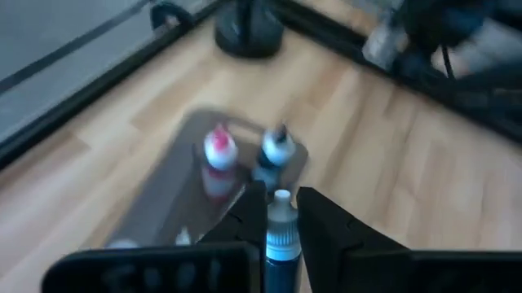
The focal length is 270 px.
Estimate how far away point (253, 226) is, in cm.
6.9
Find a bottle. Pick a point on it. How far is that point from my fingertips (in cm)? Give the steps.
Where the fingertips would meet: at (287, 194), depth ≈ 11.0 cm
Bottle: at (278, 147), depth ≈ 27.4 cm
Forward = object depth − fingertip depth = 27.4 − 11.0 = 16.4 cm
Right of the fingertips ≈ 0.6 cm
Down from the fingertips ≈ -2.0 cm
Distance = √(forward² + right² + down²) = √(16.4² + 0.6² + (-2.0)²) = 16.5 cm
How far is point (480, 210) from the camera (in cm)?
40.8
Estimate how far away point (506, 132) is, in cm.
49.6
